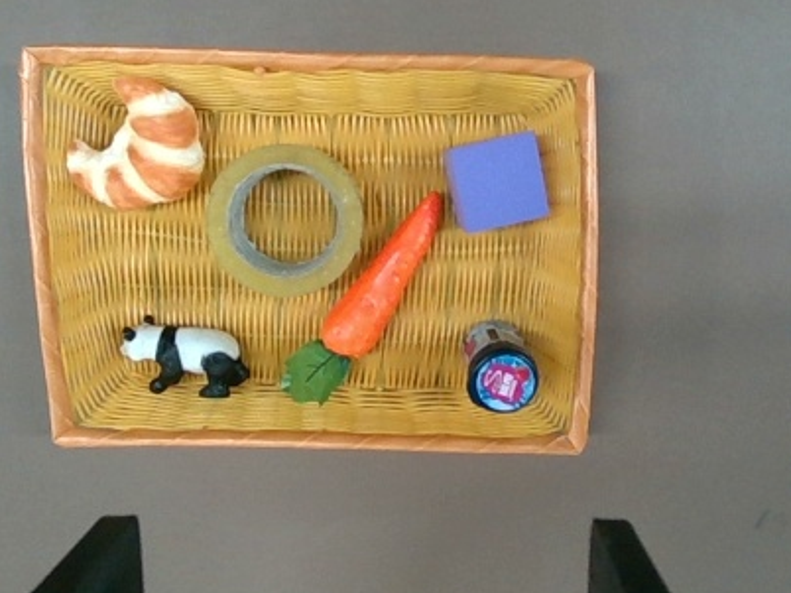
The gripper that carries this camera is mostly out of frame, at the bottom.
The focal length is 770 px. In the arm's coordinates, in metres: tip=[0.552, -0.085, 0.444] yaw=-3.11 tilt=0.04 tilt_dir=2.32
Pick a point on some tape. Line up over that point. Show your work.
Tape: at (286, 278)
Spot straight below the gripper: (387, 296)
Gap right in the image ≈ -0.073 m
Gap up in the image ≈ 0.016 m
Image right, in the arm's axes = (cos(yaw), sin(yaw)) = (cos(-3.11), sin(-3.11)) = (-1.000, -0.032)
Image up, in the arm's axes = (-sin(yaw), cos(yaw)) = (0.032, -1.000)
Move = gap right * image right + gap up * image up = -0.073 * (-1.000, -0.032) + 0.016 * (0.032, -1.000) = (0.074, -0.014) m
New position = tip + move = (0.552, -0.085) + (0.074, -0.014) = (0.626, -0.099) m
Length of the move = sqrt(0.074^2 + (-0.014)^2) = 0.075 m
Lined up before moving (within 0.02 m)? 0.075 >= 0.02, so no
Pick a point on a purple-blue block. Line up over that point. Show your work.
Purple-blue block: at (496, 180)
Spot straight below the gripper: (387, 296)
Gap right in the image ≈ 0.078 m
Gap up in the image ≈ 0.085 m
Image right, in the arm's axes = (cos(yaw), sin(yaw)) = (cos(-3.11), sin(-3.11)) = (-1.000, -0.032)
Image up, in the arm's axes = (-sin(yaw), cos(yaw)) = (0.032, -1.000)
Move = gap right * image right + gap up * image up = 0.078 * (-1.000, -0.032) + 0.085 * (0.032, -1.000) = (-0.075, -0.087) m
New position = tip + move = (0.552, -0.085) + (-0.075, -0.087) = (0.477, -0.172) m
Length of the move = sqrt((-0.075)^2 + (-0.087)^2) = 0.115 m
Lined up before moving (within 0.02 m)? 0.115 >= 0.02, so no
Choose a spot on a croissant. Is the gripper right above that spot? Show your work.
Croissant: at (152, 164)
Spot straight below the gripper: (387, 296)
Gap right in the image ≈ -0.164 m
Gap up in the image ≈ 0.100 m
Image right, in the arm's axes = (cos(yaw), sin(yaw)) = (cos(-3.11), sin(-3.11)) = (-1.000, -0.032)
Image up, in the arm's axes = (-sin(yaw), cos(yaw)) = (0.032, -1.000)
Move = gap right * image right + gap up * image up = -0.164 * (-1.000, -0.032) + 0.100 * (0.032, -1.000) = (0.167, -0.095) m
New position = tip + move = (0.552, -0.085) + (0.167, -0.095) = (0.719, -0.180) m
Length of the move = sqrt(0.167^2 + (-0.095)^2) = 0.192 m
Lined up (within 0.02 m)? 0.192 >= 0.02, so no
